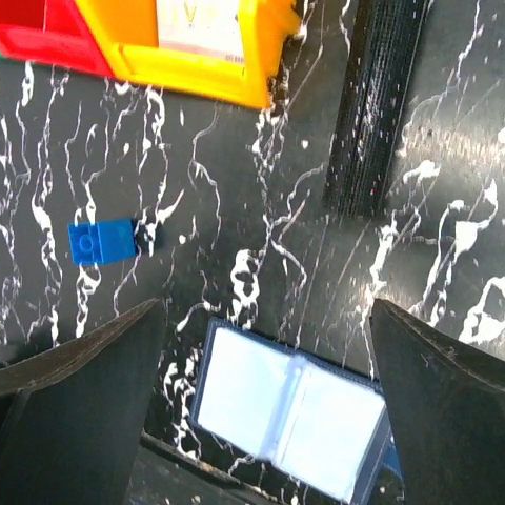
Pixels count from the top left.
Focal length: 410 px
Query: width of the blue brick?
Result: Something like 32 millimetres.
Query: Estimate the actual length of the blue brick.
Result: Around 49 millimetres, longest side.
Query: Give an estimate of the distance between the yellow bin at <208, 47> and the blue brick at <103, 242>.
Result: Roughly 164 millimetres in a straight line.
